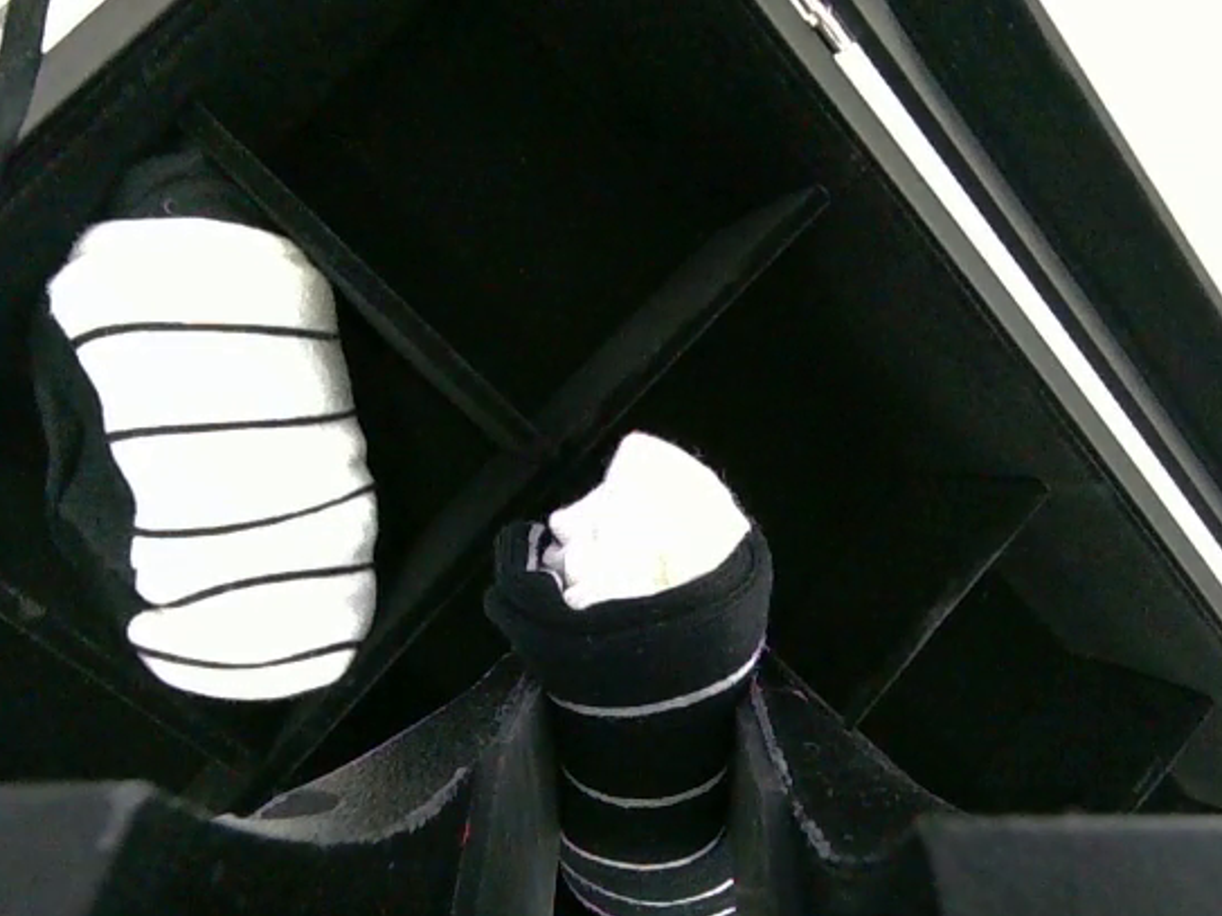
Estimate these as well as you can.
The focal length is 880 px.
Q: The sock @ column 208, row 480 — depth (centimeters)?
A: 14.7 centimetres
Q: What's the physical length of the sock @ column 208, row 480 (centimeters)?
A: 8.8 centimetres
